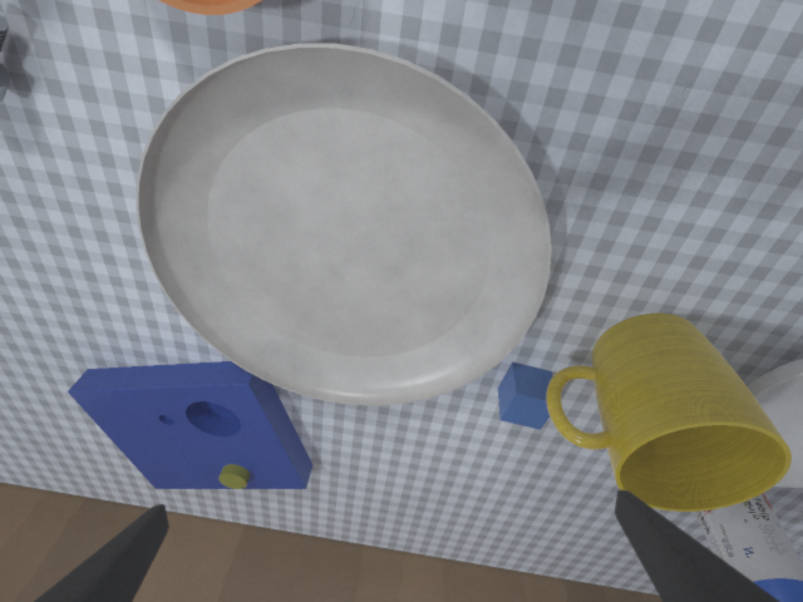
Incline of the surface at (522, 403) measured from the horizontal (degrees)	1°
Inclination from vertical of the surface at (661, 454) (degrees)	3°
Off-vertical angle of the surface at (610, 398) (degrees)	3°
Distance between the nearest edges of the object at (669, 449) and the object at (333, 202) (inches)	1.4 in
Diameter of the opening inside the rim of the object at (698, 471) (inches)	3.5 in
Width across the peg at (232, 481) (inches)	1.1 in
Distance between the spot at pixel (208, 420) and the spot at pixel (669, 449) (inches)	15.6 in
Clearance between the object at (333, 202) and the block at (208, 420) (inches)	0.4 in
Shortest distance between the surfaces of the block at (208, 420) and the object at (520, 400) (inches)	8.0 in
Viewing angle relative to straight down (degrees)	38°
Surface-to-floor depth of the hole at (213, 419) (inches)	0.9 in
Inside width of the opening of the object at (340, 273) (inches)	10.6 in
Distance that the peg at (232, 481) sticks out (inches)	0.4 in
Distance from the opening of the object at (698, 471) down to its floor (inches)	3.8 in
